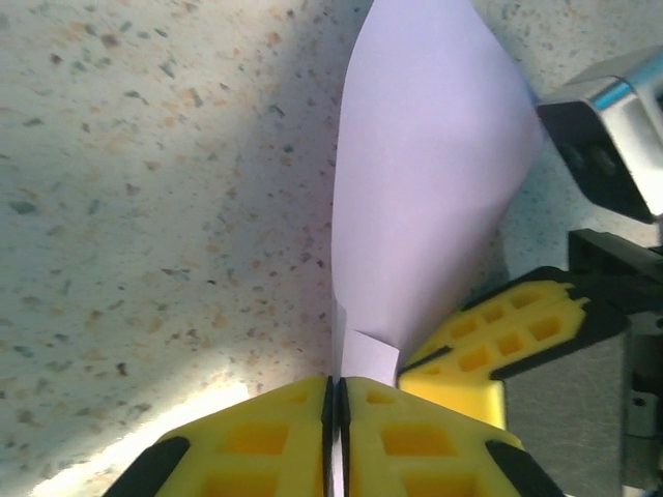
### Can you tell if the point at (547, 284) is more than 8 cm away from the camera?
Yes.

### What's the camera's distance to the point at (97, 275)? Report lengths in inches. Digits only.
3.6

